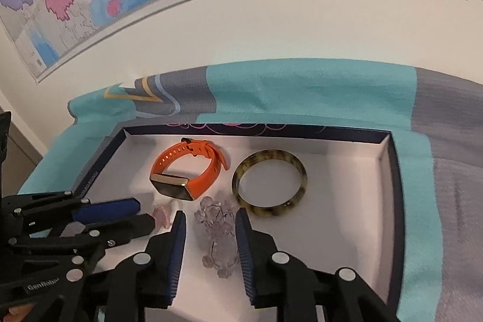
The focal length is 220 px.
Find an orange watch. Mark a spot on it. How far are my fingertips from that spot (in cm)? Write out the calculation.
Where the fingertips would meet: at (211, 222), depth ≈ 12.9 cm
Orange watch: at (168, 185), depth ≈ 18.7 cm
Forward = object depth - fingertip depth = 18.7 - 12.9 = 5.8 cm
Right of the fingertips ≈ -3.6 cm
Down from the fingertips ≈ -1.6 cm
Straight-line distance = sqrt(forward^2 + right^2 + down^2) = sqrt(5.8^2 + (-3.6)^2 + (-1.6)^2) = 7.0 cm
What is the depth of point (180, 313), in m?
0.13
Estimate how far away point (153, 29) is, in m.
0.26
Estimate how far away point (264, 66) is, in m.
0.23
